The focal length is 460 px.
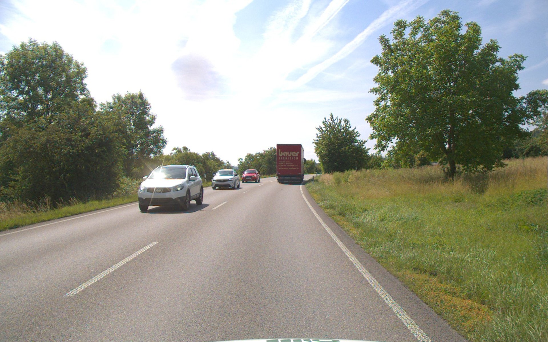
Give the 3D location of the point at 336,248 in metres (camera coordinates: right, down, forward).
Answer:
(1.14, 1.51, 9.06)

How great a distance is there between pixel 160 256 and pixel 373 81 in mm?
27013

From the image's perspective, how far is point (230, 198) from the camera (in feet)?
78.4

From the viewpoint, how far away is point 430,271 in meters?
7.00

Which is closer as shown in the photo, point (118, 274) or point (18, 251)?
point (118, 274)

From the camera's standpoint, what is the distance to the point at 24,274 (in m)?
6.78

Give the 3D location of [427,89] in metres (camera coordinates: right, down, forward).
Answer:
(8.68, -4.43, 26.94)

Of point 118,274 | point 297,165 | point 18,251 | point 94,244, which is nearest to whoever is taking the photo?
point 118,274

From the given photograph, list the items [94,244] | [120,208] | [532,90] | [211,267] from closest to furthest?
1. [211,267]
2. [94,244]
3. [120,208]
4. [532,90]

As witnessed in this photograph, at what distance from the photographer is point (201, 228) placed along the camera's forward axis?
12.0 metres

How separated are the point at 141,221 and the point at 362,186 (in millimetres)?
18854

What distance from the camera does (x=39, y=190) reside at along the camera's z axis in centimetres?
2325

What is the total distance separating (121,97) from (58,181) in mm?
29260

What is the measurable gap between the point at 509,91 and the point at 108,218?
22028mm

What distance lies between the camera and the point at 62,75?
112 feet

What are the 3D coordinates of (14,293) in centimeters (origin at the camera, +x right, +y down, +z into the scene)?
(-321, 147, 562)

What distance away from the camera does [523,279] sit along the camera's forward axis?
535 centimetres

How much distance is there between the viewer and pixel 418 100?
84.5ft

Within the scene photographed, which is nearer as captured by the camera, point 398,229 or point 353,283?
point 353,283

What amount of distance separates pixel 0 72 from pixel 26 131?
29.5 ft

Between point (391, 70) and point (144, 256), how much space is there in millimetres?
22420

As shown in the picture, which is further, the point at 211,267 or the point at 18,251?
the point at 18,251

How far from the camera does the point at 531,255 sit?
21.7ft
